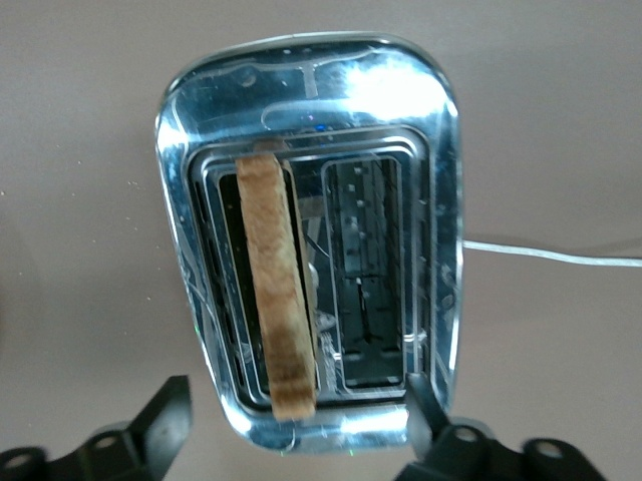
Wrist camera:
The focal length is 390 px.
The toast is roughly 0.8 inches across.
Taking its longest dimension, the toast measures about 4.8 inches.
The 3D distance between the toast at (275, 300) and the toaster at (310, 81) comes to 3.9 inches.
